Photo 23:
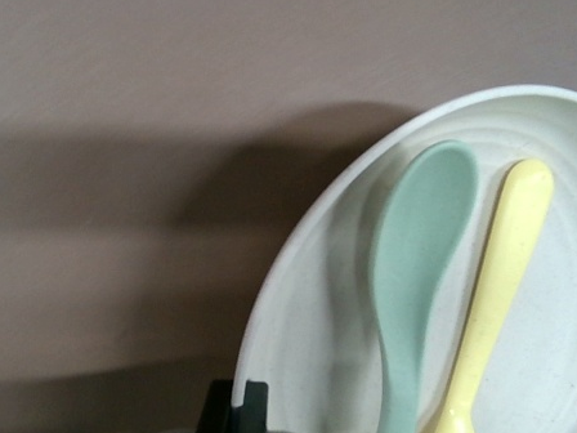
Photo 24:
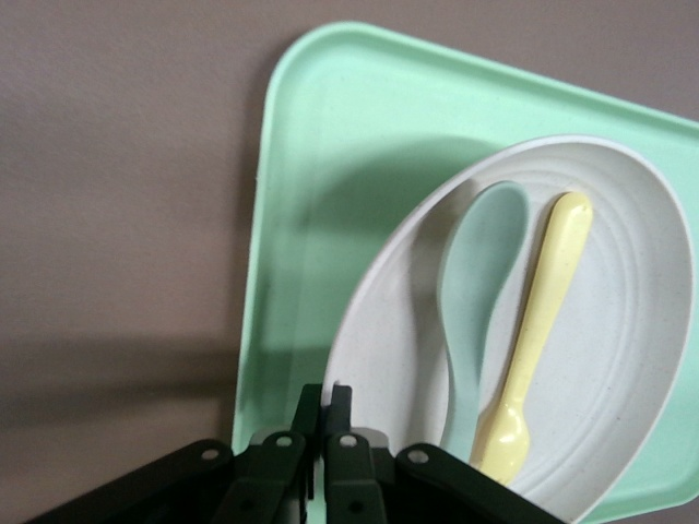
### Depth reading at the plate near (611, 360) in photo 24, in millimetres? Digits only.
214

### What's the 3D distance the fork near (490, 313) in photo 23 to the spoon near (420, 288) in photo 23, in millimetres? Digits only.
40

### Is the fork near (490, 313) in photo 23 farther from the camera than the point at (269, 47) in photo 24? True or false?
true

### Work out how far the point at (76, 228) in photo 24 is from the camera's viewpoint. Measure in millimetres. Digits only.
147

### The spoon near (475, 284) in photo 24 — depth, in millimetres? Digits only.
165

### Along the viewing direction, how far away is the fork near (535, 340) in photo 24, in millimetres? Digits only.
193

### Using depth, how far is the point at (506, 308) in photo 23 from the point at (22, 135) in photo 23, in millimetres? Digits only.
180

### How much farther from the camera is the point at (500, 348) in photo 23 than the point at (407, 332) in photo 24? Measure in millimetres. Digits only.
38

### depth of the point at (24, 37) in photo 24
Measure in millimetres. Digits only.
130

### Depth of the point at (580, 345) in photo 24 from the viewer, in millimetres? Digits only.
209

